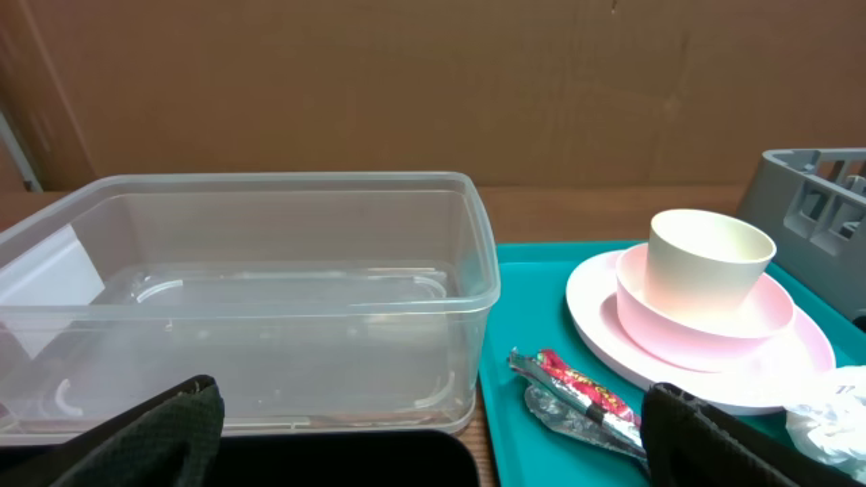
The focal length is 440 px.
What's the spacing between the jaw tips and the pink plate at <750, 390>? 283 mm
In 3D, how far are the fingertips from the white cup at <698, 257>? 255 mm
Which way should the end effector shift to line up with the pink bowl at <708, 345>, left or right? right
How far is it, along the gripper's heading, from the fingertips to the pink bowl at <708, 345>? 155 mm
